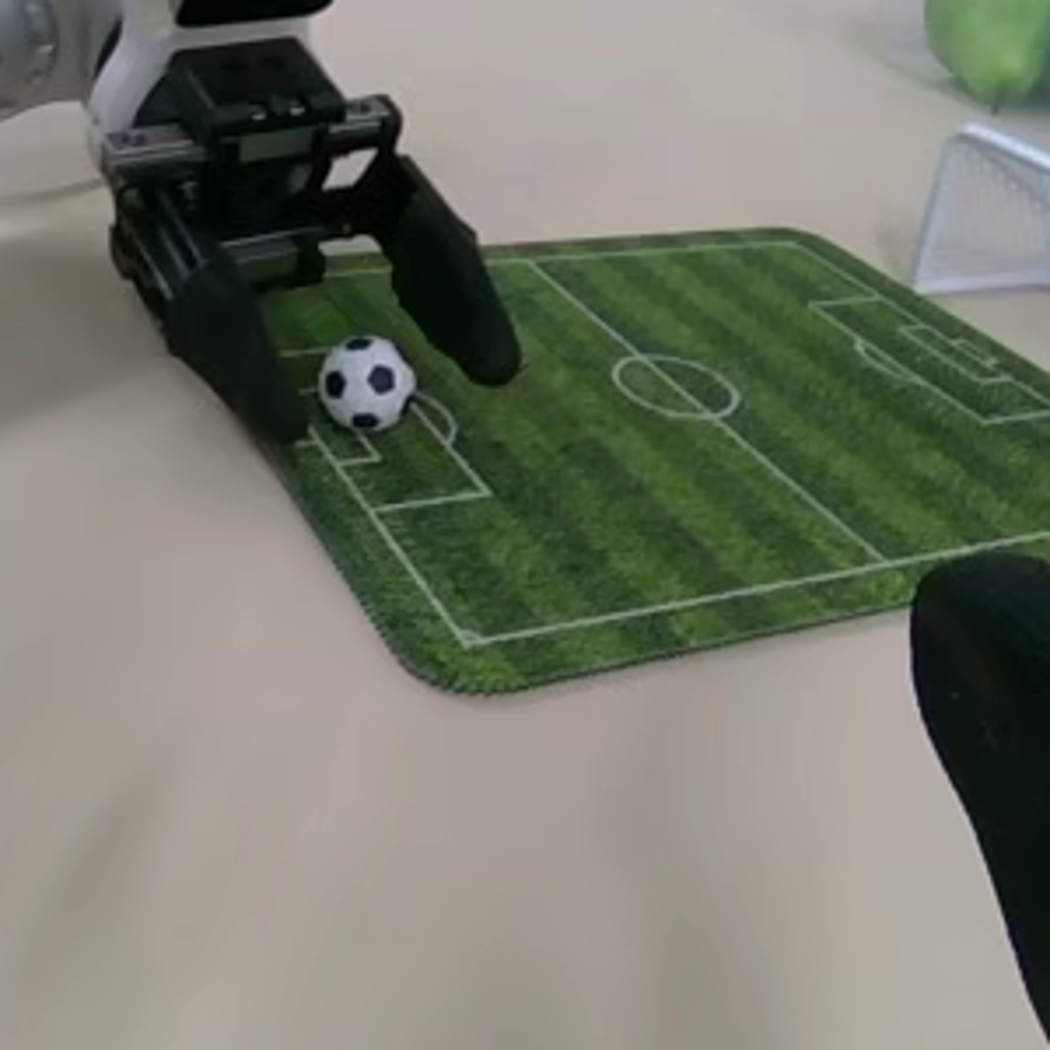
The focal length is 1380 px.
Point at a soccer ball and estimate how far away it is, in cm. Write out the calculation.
Pixel: (365, 383)
Edge pixels: (334, 351), (401, 418)
Size in pixels = sqrt((401 - 334)^2 + (418 - 351)^2) = 95 px
Physical size ≈ 2.2 cm
Distance from the camera = focal length * physical size / size in pixels = 1380 * 2.2 / 95 = 32.0 cm
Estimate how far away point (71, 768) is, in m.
0.229
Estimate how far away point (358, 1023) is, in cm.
19.2
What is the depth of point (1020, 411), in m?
0.376
